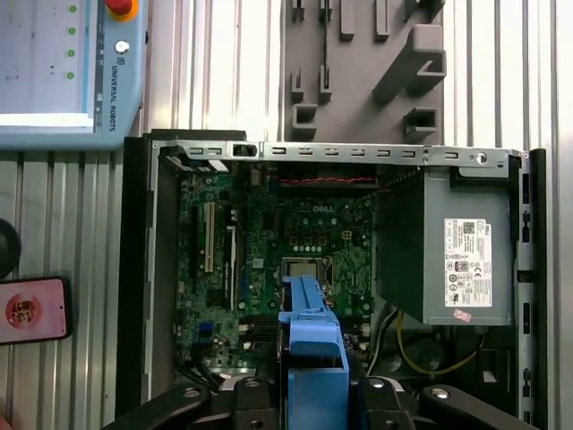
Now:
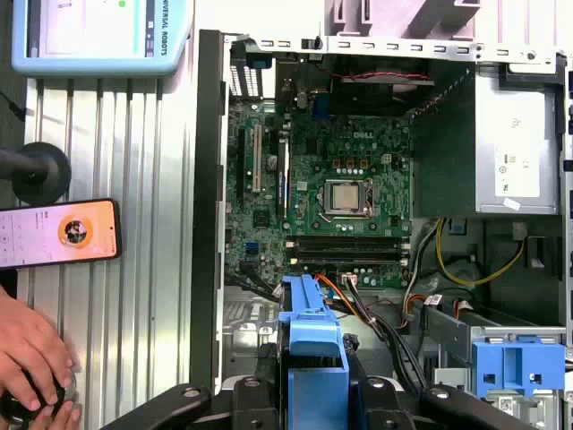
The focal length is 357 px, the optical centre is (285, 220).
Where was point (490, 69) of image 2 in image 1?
[440, 169]
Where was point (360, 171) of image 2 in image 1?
[318, 248]
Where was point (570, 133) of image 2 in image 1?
[524, 240]
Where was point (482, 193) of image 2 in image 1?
[430, 303]
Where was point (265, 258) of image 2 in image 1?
[219, 339]
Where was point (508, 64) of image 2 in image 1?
[457, 168]
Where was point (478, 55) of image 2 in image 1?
[425, 159]
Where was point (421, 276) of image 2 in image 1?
[383, 355]
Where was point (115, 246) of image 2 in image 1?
[65, 326]
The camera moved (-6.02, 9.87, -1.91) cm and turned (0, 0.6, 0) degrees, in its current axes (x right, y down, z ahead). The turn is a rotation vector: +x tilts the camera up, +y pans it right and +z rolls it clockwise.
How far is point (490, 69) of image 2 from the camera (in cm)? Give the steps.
In image 1: (440, 169)
Lens distortion: small
Without the rotation = (440, 169) rotated by (0, -0.6, 0) degrees = (436, 169)
Disparity in y = 169 - 69 = 100 px
Pixels from centre = 169 - 220 = -51 px
Depth = (focal length · move down - pixels from centre · move ahead) / disparity = (357 · 9.87 - (-51) · (-1.91)) / 100 = (3523.59 - 97.41) / 100 = 3426.18 / 100 = 34.3 cm
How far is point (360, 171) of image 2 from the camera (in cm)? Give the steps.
In image 1: (318, 248)
Lens distortion: small
Without the rotation = (318, 248) rotated by (0, -0.6, 0) degrees = (314, 248)
Disparity in y = 248 - 171 = 77 px
Pixels from centre = 248 - 220 = 28 px
Depth = (focal length · move down - pixels from centre · move ahead) / disparity = (357 · 9.87 - 28 · (-1.91)) / 77 = (3523.59 - (-53.48)) / 77 = 3577.07 / 77 = 46.5 cm
